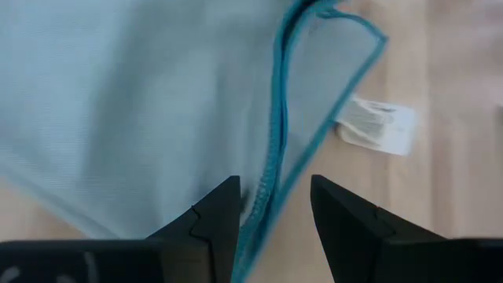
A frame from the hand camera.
**My camera shows the light blue towel at x=170, y=94; should I move up or down in this frame to point straight at it? Answer in a sentence.**
The answer is up.

**Distance from the end of the fingers to the white tag at x=391, y=142, please. Tell me briefly.**
Looks like 12.0 cm.

**Where is the light blue towel at x=170, y=94 left-right relative to the gripper fingers, and how far? Tell me briefly.**
About 5.4 cm to the left, I think.

**How far ahead along the tool axis is the light blue towel at x=170, y=94 from the TCP? Tell me briefly.**
3.8 cm ahead.

